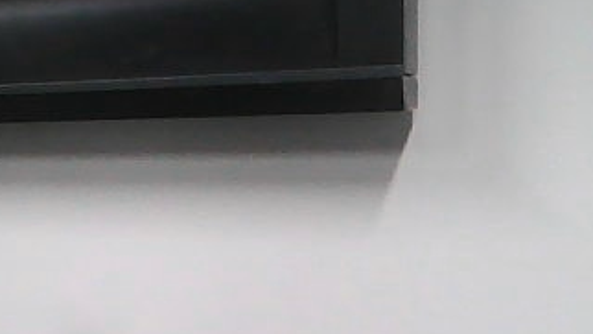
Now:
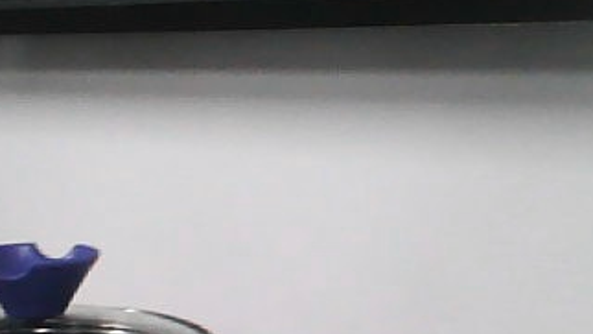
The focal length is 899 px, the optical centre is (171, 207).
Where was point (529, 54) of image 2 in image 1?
[308, 139]
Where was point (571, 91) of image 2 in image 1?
[347, 173]
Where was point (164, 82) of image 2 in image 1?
out of view
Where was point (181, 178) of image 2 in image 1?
out of view
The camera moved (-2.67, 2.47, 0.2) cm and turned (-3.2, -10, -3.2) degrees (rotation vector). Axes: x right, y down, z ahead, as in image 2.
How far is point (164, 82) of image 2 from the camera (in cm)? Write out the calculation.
In image 1: out of view, so can't triangulate
Depth: about 68.0 cm
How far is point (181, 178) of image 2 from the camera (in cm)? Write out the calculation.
In image 1: out of view, so can't triangulate
Depth: about 68.4 cm
